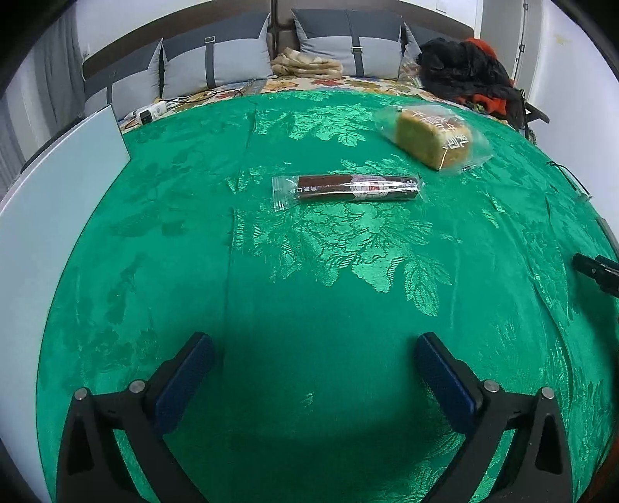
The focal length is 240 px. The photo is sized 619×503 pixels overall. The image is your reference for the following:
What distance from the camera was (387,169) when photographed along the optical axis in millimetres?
205

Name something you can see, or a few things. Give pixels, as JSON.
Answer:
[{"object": "clear wrapper", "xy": [348, 188]}, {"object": "big white box", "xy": [58, 217]}, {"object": "loose clear bag", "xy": [433, 136]}]

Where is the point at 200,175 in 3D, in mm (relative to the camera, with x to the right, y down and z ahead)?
(-110, -89, 204)

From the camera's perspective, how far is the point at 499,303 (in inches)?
4.75

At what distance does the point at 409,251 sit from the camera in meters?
0.146

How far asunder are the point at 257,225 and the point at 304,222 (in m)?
0.032

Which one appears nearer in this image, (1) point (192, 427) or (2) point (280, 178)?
(1) point (192, 427)

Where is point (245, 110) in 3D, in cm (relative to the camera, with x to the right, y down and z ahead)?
(-11.0, -25.5, 31.9)

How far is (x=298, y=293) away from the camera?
128mm

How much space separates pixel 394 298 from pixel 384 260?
0.026m

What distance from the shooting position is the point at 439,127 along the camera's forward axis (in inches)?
7.05

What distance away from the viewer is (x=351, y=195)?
0.166m

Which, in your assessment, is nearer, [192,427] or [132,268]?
[192,427]

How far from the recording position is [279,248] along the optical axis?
147mm

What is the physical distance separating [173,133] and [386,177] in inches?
13.21

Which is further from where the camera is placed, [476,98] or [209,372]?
[476,98]

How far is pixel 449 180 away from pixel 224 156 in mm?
234

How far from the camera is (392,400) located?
9.4 centimetres
